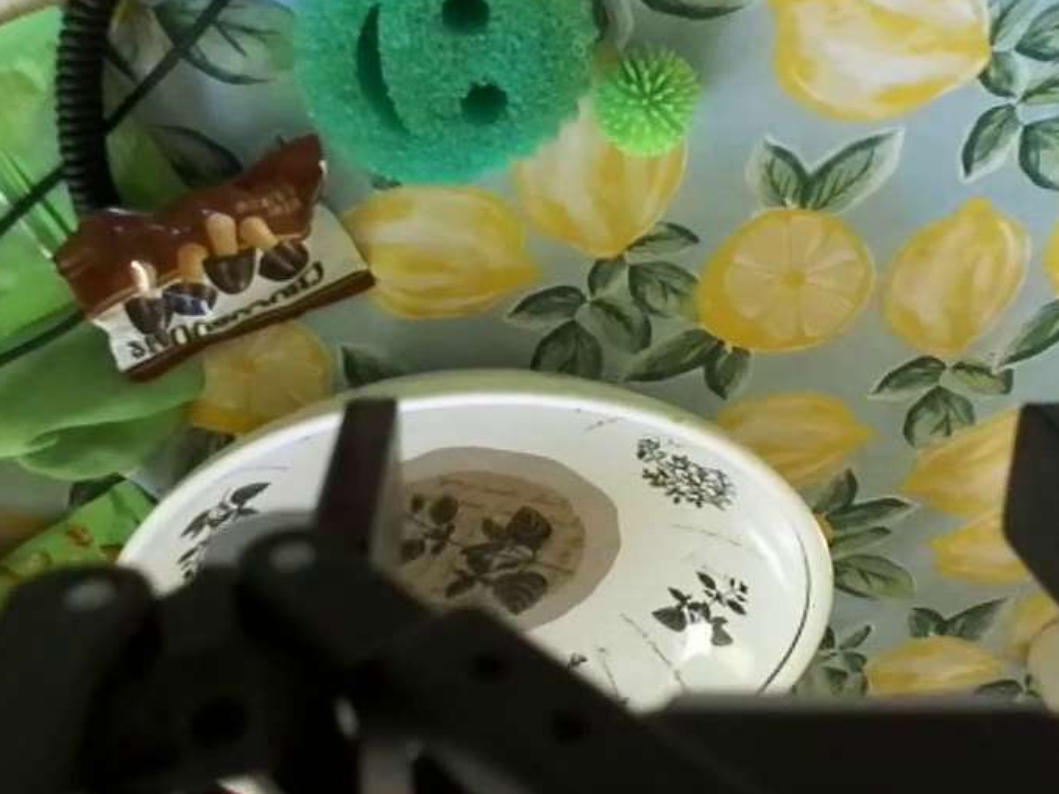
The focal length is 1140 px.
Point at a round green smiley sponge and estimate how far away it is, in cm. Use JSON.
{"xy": [439, 35], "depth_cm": 36.2}
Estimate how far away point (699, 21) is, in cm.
40.7
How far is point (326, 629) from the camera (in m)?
0.102
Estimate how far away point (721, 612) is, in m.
0.590
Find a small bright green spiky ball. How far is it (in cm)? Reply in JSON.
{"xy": [648, 103], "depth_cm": 39.3}
